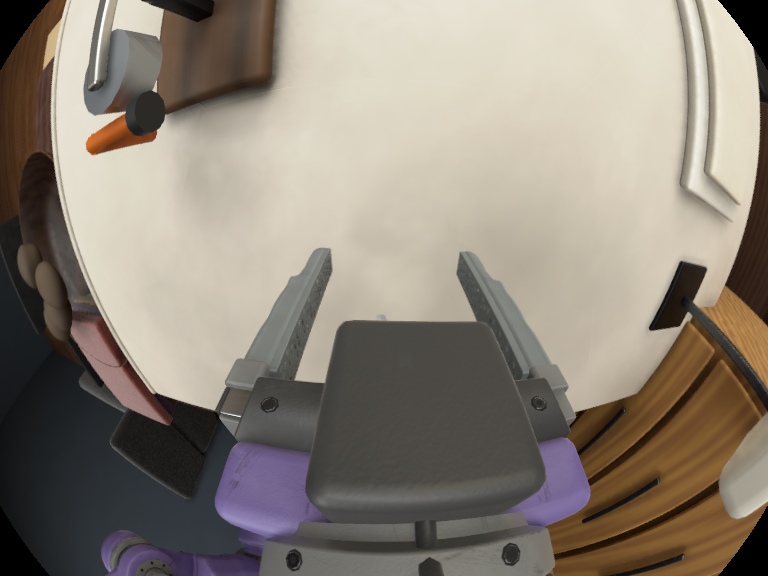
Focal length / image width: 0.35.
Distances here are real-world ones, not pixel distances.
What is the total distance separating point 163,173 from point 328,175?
163 millimetres

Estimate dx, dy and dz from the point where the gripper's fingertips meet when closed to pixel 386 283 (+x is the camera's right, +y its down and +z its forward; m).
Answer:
(-0.005, 0.013, 0.060)

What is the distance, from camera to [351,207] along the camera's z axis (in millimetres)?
193

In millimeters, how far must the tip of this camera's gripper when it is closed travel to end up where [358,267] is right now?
59

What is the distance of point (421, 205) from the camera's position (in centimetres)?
19.1

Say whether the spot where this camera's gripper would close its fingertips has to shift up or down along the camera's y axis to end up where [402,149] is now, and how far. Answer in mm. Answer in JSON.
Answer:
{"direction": "up", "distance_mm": 80}

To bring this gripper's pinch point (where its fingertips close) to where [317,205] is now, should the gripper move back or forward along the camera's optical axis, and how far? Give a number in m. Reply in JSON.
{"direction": "forward", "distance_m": 0.024}

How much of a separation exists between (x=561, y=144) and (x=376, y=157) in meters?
0.15

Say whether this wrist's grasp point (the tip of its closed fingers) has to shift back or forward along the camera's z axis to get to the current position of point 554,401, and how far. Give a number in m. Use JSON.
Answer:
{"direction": "back", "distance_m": 0.112}

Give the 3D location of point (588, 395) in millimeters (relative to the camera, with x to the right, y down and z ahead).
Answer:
(356, 187, 340)

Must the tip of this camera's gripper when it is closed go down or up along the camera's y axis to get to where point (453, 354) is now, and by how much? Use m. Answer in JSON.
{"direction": "down", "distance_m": 0.029}

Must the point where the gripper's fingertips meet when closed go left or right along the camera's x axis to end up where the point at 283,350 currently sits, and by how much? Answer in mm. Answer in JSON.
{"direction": "left", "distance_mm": 42}

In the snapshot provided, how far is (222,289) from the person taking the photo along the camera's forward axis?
233 millimetres

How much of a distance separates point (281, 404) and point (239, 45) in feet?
0.70

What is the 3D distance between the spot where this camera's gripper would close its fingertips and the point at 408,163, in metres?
0.07

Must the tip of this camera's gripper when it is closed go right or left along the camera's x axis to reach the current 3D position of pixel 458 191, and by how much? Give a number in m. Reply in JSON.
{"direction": "right", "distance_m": 0.048}

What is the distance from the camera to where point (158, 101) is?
0.07m

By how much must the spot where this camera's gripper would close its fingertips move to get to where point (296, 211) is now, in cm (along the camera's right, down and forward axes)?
(-7.5, -4.2, 2.6)

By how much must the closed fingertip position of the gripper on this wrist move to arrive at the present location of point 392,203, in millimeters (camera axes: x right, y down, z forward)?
(-1, -46, 23)

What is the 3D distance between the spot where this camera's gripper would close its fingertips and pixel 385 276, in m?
0.06
